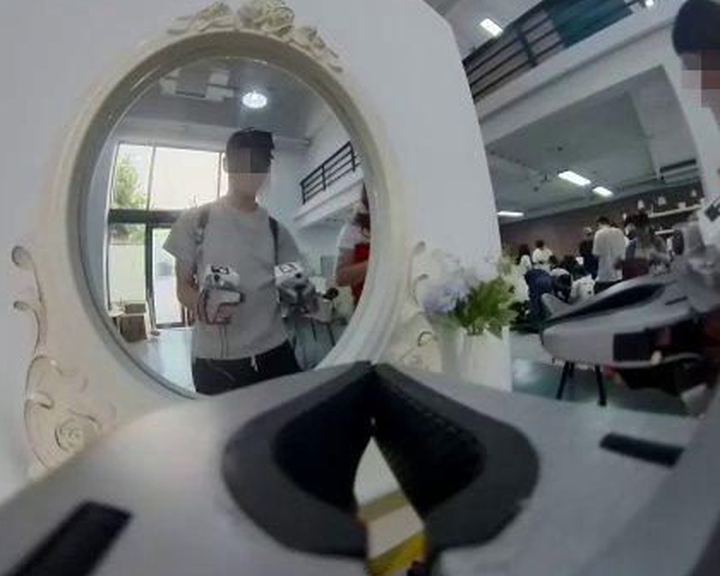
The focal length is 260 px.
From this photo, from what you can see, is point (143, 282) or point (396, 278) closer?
point (143, 282)

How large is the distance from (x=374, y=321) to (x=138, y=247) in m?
0.354

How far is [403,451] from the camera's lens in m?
0.095

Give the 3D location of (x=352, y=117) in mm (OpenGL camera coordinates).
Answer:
(-17, 306, -403)

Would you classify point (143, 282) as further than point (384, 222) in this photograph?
No

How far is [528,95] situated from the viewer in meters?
1.765

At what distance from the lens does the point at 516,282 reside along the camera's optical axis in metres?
0.449

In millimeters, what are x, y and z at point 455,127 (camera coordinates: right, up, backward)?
(258, 424, -581)

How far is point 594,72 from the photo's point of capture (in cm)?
118.9

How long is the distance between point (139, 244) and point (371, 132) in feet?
1.319

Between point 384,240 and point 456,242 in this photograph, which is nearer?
point 384,240

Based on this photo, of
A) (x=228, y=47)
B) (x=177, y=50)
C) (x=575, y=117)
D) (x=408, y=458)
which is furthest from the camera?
(x=575, y=117)

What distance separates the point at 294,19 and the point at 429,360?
675 millimetres

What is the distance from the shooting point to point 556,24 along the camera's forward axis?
130.5cm

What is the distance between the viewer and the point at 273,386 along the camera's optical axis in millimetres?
90

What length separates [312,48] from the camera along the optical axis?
0.328 m

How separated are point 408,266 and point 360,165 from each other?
20.9 centimetres

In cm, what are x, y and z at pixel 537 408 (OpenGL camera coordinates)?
(5.1, -3.8, -6.7)

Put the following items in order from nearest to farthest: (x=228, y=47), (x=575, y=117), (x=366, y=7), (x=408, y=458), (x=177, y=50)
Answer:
(x=408, y=458), (x=177, y=50), (x=228, y=47), (x=366, y=7), (x=575, y=117)

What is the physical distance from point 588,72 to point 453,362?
2655mm

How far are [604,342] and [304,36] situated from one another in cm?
56.4

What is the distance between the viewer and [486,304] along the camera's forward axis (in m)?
0.470

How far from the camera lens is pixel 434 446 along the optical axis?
0.250 feet
